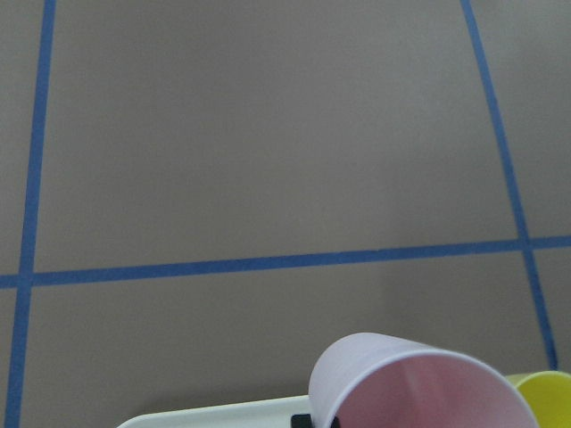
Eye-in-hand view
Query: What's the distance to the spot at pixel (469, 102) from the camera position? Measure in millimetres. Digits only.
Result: 477
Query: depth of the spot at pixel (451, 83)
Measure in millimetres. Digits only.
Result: 483
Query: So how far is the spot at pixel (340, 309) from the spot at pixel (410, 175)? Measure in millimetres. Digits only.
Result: 162
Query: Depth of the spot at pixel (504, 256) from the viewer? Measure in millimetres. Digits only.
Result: 418
